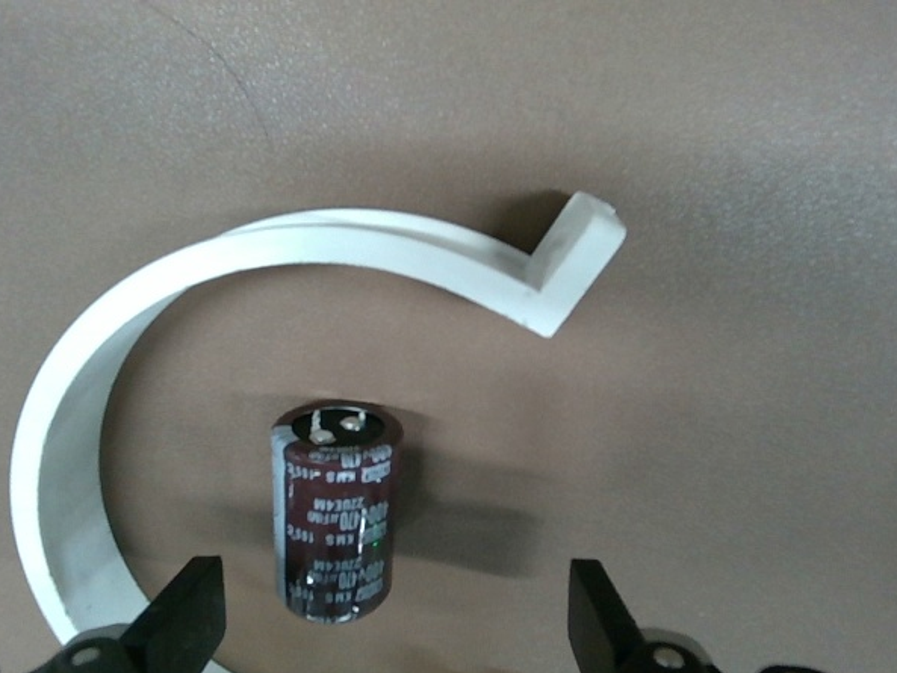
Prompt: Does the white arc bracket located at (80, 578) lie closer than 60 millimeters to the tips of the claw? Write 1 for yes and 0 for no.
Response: 0

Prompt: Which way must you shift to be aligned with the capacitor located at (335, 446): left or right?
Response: My answer: left.

